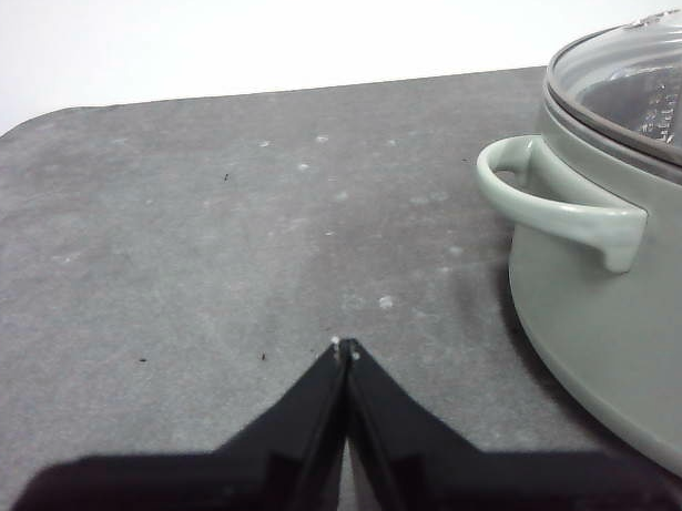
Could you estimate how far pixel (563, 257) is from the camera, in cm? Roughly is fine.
roughly 20 cm
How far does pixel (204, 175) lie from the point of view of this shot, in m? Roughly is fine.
roughly 0.52 m
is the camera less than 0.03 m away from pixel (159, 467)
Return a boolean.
false
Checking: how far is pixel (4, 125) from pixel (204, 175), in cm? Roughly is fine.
roughly 48 cm
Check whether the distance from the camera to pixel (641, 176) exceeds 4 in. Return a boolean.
true
